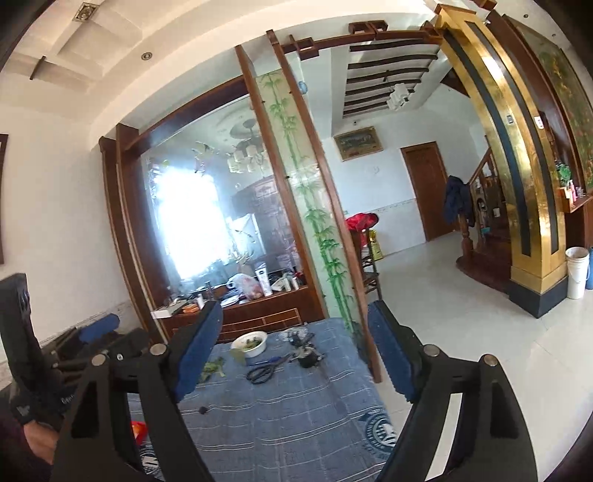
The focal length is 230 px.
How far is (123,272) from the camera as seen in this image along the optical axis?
150.7 cm

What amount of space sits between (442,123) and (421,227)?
2531mm

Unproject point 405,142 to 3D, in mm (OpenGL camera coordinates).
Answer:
(2401, 2199, -4135)

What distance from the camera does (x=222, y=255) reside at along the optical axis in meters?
1.51

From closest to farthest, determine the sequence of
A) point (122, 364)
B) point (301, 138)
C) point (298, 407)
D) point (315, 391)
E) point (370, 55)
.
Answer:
point (122, 364), point (298, 407), point (315, 391), point (301, 138), point (370, 55)

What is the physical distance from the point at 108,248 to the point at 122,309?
57.5 centimetres

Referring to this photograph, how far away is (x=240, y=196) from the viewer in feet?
4.68

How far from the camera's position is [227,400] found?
0.54 metres

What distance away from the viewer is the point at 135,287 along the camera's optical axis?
1.57 metres

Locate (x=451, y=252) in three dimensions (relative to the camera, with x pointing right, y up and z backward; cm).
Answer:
(266.9, -13.1, -321.1)

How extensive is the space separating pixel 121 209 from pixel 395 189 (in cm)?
462.6

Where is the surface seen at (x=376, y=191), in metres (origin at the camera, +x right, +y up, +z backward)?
(1.702, 1.105, -4.395)

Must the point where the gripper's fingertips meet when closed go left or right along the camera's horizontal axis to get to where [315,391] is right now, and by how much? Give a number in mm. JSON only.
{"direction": "right", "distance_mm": 57}

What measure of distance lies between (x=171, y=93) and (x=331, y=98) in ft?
7.95

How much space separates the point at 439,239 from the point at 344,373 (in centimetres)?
470.3

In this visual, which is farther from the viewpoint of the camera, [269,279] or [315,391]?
[269,279]

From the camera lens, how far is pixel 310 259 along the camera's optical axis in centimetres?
128.9

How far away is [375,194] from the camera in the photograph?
14.477 ft

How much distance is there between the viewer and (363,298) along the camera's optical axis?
1.24m

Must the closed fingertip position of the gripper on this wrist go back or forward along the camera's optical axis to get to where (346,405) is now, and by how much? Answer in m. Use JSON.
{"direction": "forward", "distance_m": 0.294}

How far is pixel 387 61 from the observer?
2.12m

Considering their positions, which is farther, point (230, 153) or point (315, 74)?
point (315, 74)

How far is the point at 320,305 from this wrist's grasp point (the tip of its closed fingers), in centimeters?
118.8

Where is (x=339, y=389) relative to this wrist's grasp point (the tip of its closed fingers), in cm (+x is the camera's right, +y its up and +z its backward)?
(11.4, -32.9, -35.6)

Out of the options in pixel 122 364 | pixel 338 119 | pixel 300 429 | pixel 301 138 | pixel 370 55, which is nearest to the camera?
pixel 122 364

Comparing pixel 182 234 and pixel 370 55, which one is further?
pixel 370 55

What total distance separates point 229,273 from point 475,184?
3.04 meters
